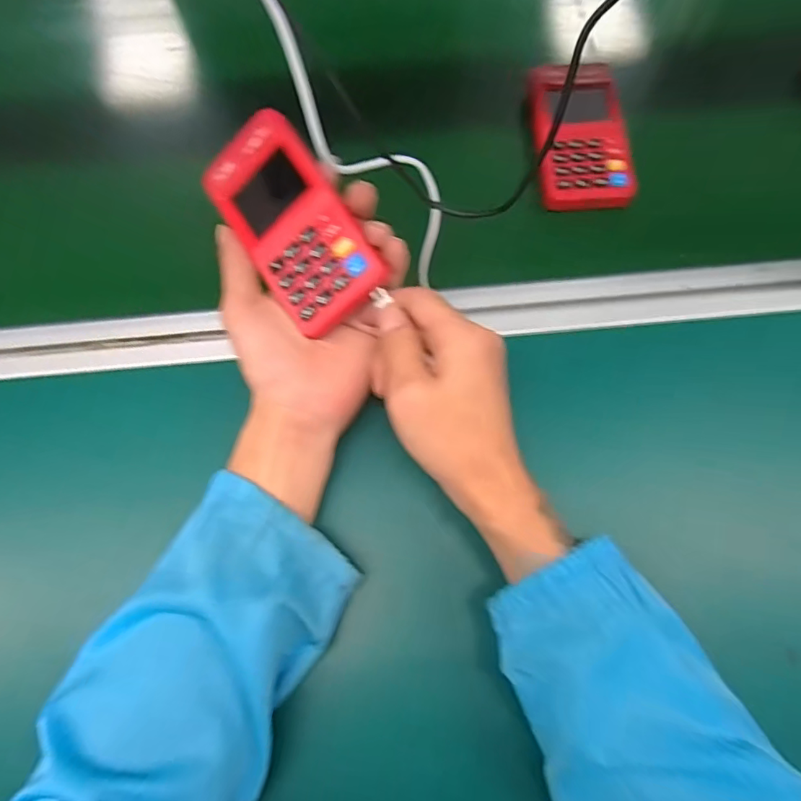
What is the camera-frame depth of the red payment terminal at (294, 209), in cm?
33.2
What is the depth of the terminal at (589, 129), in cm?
42.9
